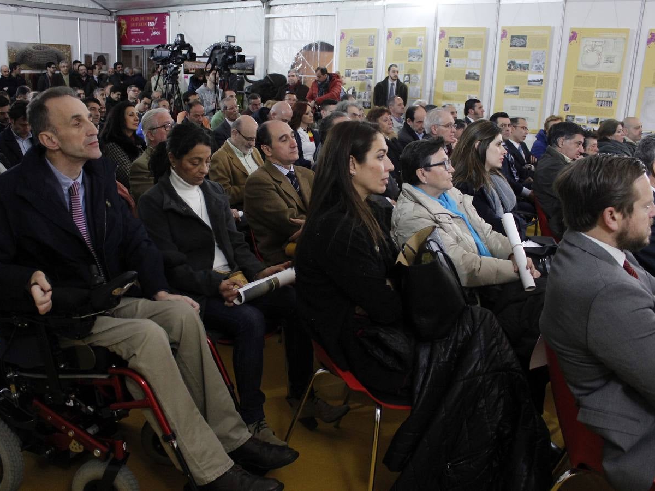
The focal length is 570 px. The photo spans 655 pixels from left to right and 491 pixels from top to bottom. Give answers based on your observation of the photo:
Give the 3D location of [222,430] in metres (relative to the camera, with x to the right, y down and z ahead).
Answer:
(-0.35, 0.62, 1.92)

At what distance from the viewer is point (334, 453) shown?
2.35 m

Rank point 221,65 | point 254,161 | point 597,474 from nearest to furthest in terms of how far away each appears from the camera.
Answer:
1. point 597,474
2. point 254,161
3. point 221,65

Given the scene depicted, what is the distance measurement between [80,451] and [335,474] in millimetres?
937

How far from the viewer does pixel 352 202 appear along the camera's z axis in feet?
6.60

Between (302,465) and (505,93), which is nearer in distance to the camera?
(302,465)

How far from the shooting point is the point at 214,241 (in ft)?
8.37

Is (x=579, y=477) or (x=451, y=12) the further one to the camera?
(x=451, y=12)

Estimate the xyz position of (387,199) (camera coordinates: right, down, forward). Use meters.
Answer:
(0.33, -0.25, 3.16)

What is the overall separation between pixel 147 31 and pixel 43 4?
7.73 ft

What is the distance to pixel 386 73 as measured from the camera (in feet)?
32.4

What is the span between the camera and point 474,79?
8.93 m

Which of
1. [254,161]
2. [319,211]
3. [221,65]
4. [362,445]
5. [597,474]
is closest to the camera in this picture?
[597,474]

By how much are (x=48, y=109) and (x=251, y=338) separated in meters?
1.10

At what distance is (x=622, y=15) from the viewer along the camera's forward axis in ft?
24.9

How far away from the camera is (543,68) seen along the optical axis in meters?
8.26

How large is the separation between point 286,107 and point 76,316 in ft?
13.3

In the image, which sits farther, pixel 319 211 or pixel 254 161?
pixel 254 161

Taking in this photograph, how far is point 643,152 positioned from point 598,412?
72.2 inches

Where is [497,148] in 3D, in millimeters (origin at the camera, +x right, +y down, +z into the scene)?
(988, -567, 3349)

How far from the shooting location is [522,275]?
2282mm

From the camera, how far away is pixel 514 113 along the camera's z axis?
28.3 feet

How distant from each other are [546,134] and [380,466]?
546 cm
